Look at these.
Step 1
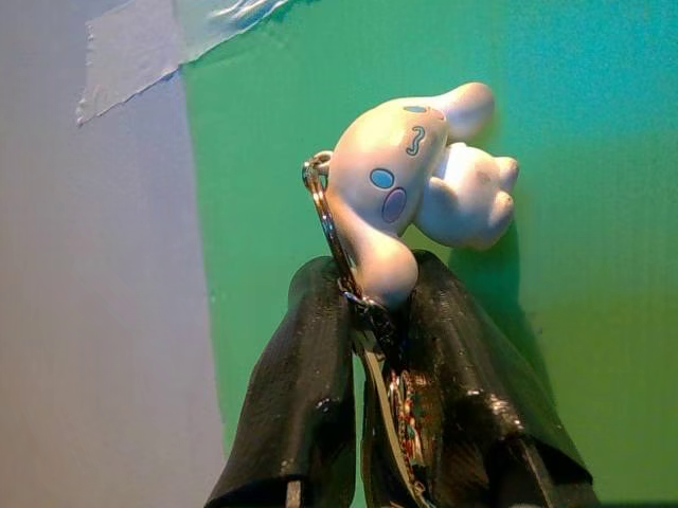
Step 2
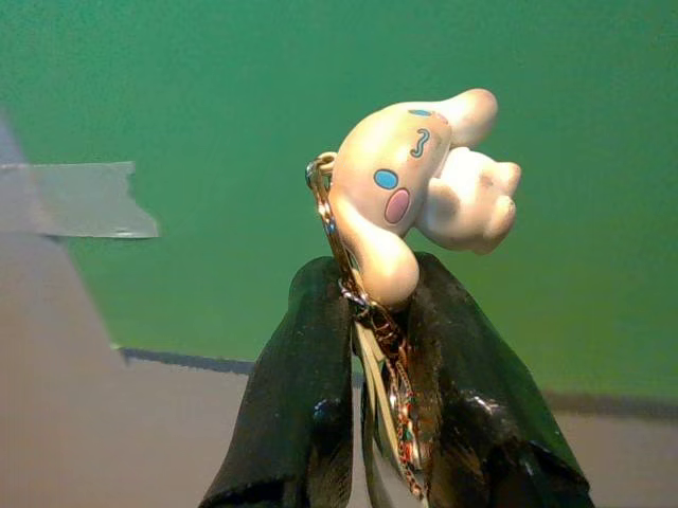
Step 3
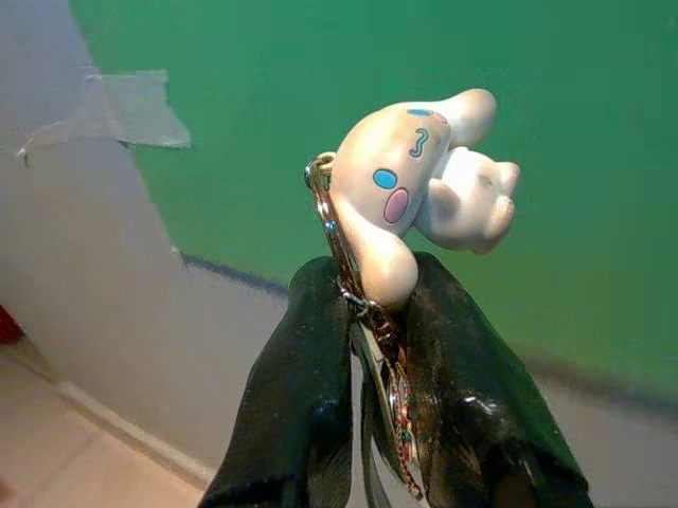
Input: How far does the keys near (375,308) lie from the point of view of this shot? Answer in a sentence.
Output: That's 0.079 m.
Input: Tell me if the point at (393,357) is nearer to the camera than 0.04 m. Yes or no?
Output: No.
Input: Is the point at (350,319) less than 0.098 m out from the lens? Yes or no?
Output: Yes.
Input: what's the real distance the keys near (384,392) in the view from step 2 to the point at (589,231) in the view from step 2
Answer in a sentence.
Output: It comes to 0.147 m.
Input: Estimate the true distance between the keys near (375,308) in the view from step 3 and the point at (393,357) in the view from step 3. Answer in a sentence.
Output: They're about 0.010 m apart.
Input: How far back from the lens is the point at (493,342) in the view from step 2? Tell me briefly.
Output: Looks like 0.066 m.
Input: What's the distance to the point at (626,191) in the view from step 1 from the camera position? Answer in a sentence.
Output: The depth is 0.098 m.
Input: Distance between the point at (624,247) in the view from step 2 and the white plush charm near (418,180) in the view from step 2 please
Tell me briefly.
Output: Approximately 0.150 m.
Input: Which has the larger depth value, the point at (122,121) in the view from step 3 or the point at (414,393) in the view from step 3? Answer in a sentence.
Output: The more distant is the point at (122,121) in the view from step 3.
